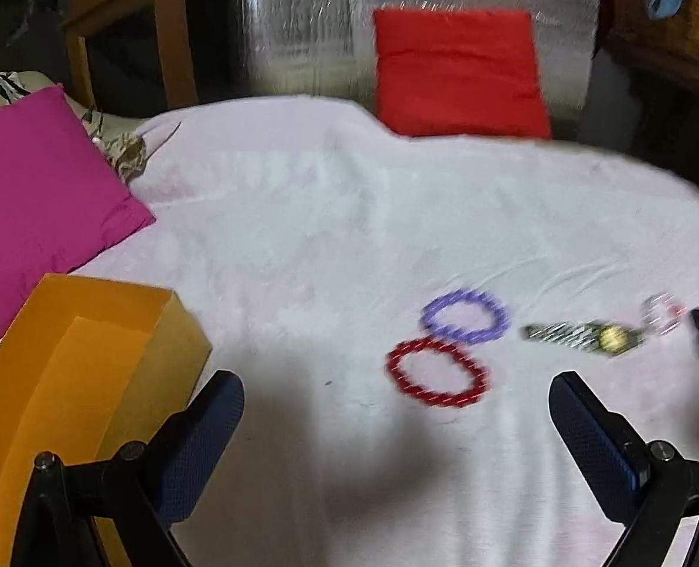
Prompt: How much distance separates the camera from the surface at (x=203, y=232), in m?
Response: 0.402

Prompt: I'd like the distance from the camera to the surface at (x=390, y=23). (Unit: m)
Response: 0.706

Prompt: What's the straight distance from the surface at (x=390, y=23) over to the surface at (x=203, y=227), in m?
Response: 0.688

Prompt: Does the camera see the surface at (x=658, y=290) at a greater distance than the surface at (x=203, y=227)? (yes/no)
Response: No.

Prompt: Is it more than 1 m from the camera to the surface at (x=434, y=81)? (yes/no)
Response: No.

Prompt: Is the distance from the camera to the surface at (x=211, y=361) greater than the distance to the surface at (x=183, y=69)? (yes/no)
Response: No.

